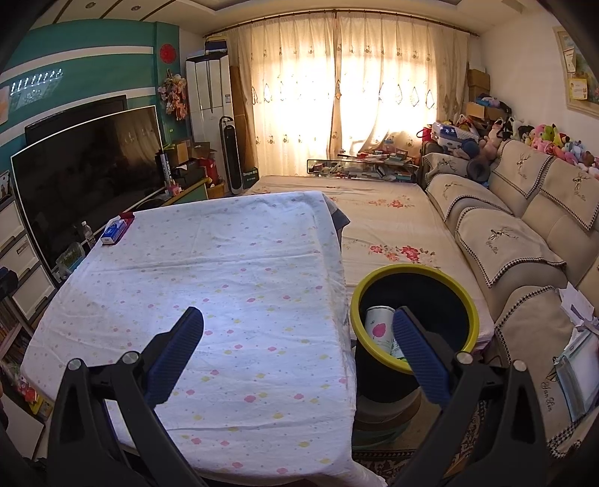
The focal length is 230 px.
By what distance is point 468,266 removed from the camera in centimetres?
107.1

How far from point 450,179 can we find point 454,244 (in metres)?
0.614

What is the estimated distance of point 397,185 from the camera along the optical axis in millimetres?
2205

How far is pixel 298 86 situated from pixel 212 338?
288.7cm

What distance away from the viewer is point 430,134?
2.043 metres

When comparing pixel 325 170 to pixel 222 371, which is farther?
pixel 325 170

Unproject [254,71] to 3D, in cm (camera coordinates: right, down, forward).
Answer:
(-55.4, -219.7, 225.6)

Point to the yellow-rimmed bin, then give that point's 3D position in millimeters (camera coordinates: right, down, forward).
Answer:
(438, 307), at (284, 125, 392)

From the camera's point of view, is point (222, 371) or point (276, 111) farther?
point (276, 111)

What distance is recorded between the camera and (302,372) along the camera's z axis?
221mm

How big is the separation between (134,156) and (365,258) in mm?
2017

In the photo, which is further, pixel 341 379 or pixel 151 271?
pixel 151 271

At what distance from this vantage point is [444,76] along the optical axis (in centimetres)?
174.5

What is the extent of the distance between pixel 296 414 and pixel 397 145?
2904 mm

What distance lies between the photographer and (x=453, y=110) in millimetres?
1953

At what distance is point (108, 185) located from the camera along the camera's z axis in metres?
1.307

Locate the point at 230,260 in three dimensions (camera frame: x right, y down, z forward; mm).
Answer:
(-117, 26, 391)

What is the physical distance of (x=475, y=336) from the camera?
26.0cm
